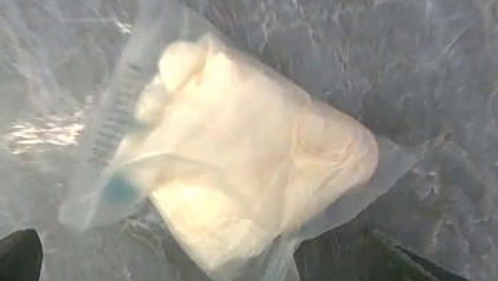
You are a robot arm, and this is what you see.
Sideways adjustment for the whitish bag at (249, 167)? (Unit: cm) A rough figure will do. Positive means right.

+2

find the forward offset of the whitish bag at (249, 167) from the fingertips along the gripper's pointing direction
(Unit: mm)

59

